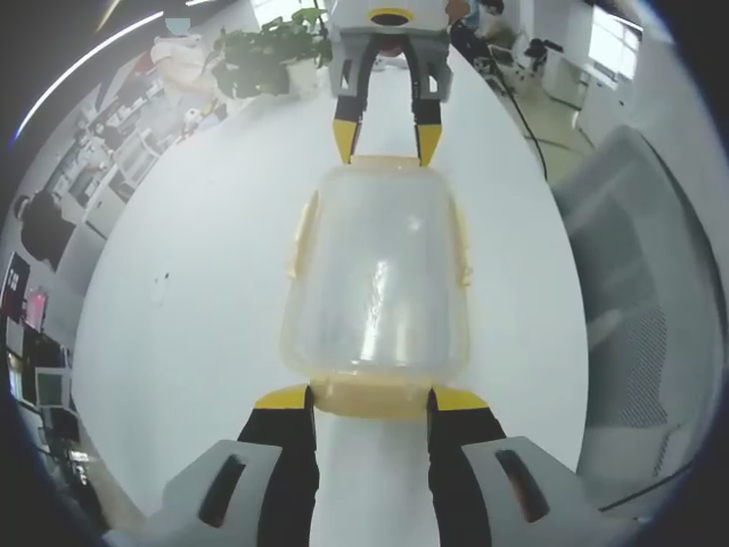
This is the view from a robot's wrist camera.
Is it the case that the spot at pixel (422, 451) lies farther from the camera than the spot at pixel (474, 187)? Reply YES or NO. NO
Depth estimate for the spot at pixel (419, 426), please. 17.7 centimeters
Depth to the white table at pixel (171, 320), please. 25.8 centimeters
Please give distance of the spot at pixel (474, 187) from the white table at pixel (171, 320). 46.4 centimeters
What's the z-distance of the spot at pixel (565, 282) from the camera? 21.1 centimeters
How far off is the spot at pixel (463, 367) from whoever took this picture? 18.9 centimeters
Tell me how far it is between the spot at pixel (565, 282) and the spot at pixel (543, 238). 6.0 centimeters
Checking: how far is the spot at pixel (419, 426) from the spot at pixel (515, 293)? 16.0 centimeters
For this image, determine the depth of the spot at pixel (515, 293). 21.7 centimeters
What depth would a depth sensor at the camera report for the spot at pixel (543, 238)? 23.9 centimeters
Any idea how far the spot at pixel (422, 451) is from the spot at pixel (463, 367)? 8.4 centimeters
